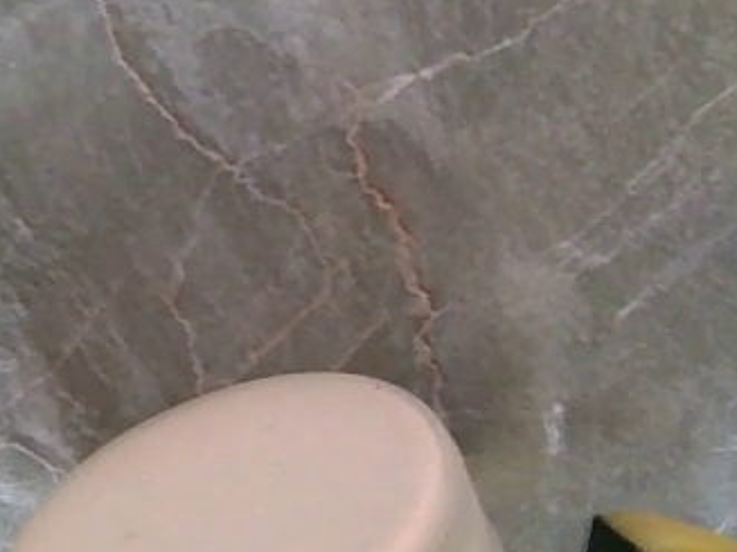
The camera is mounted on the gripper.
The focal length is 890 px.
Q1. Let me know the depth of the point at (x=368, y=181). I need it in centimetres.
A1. 8.8 cm.

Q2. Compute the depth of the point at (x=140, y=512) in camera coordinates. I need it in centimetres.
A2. 8.0 cm.

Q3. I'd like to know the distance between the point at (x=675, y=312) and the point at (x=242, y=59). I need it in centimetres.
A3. 5.9 cm.

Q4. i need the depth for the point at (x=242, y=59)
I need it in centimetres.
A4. 7.9 cm.

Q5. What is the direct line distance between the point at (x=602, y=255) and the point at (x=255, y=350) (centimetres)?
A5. 4.0 cm.

